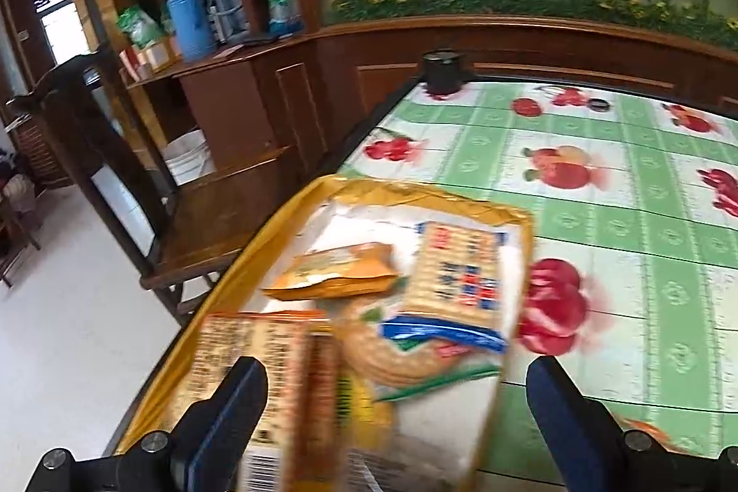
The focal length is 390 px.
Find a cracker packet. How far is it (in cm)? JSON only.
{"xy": [353, 269], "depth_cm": 22.8}
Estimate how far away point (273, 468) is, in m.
0.137
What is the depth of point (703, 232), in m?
0.278
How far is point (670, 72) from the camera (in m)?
0.903
